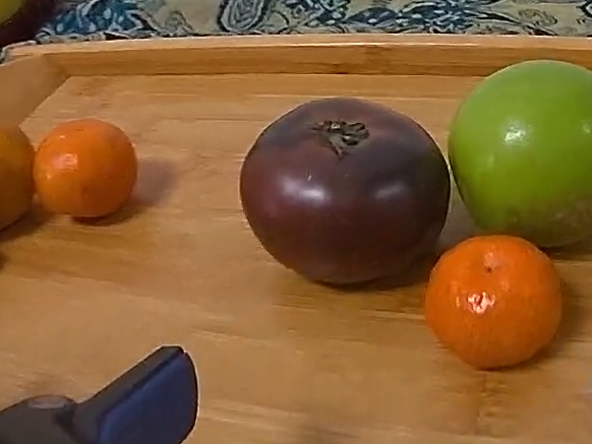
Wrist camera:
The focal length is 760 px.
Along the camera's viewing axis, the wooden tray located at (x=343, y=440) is 19 cm out.
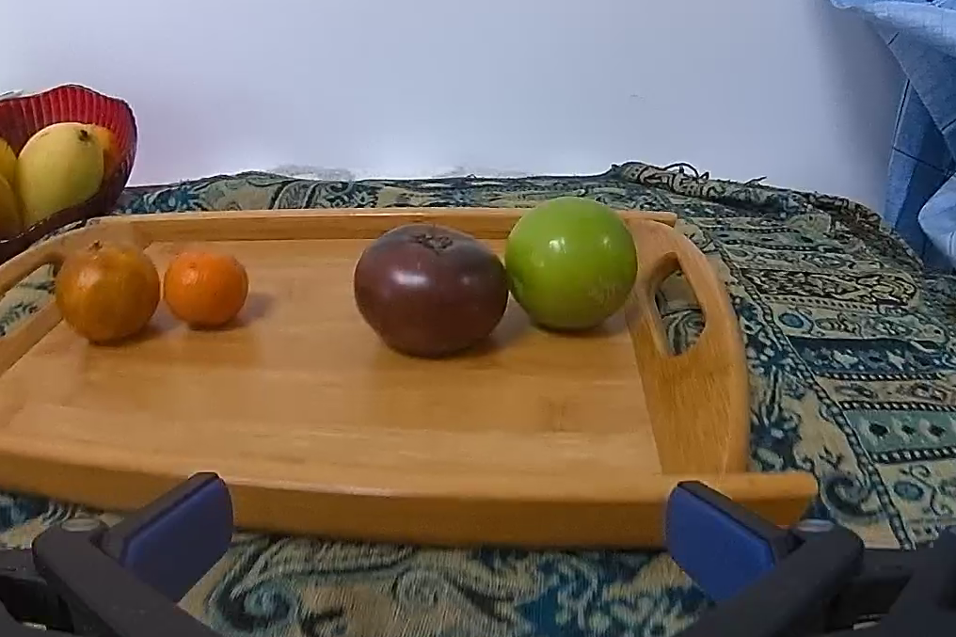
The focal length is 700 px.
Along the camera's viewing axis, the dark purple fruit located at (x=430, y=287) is 28 cm out.
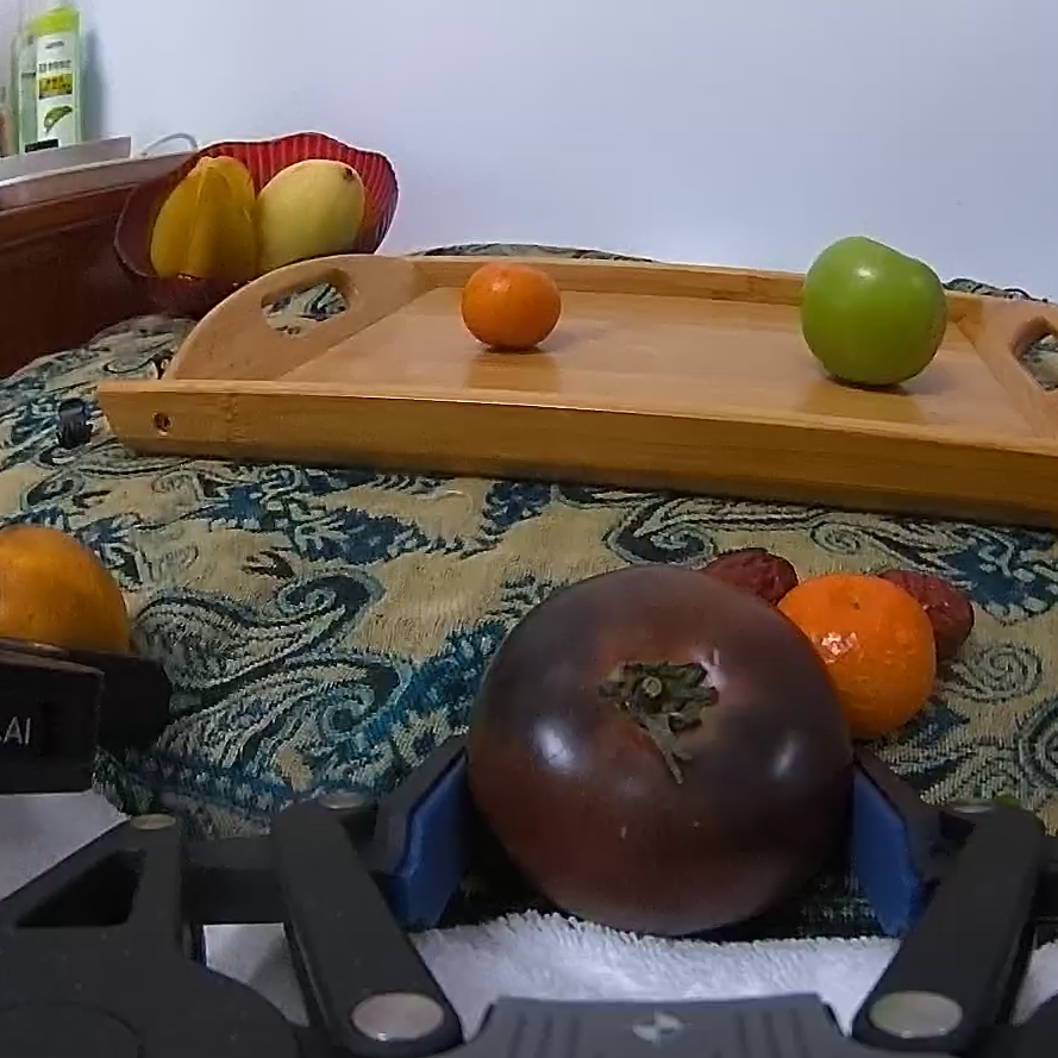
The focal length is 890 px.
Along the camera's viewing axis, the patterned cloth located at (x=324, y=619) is 21 cm out.
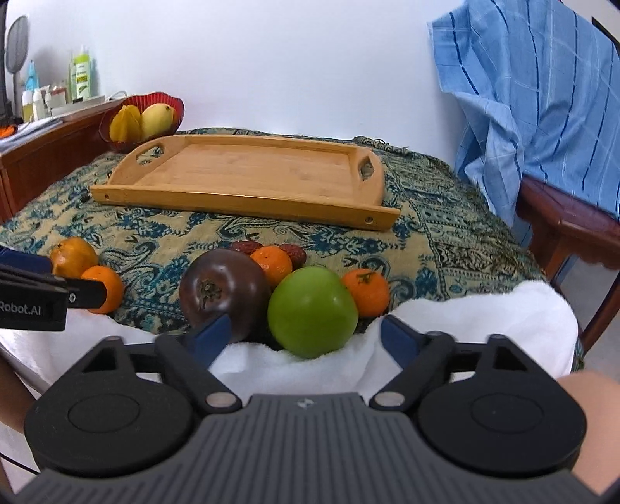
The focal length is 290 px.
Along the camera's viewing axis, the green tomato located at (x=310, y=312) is 16 cm out.
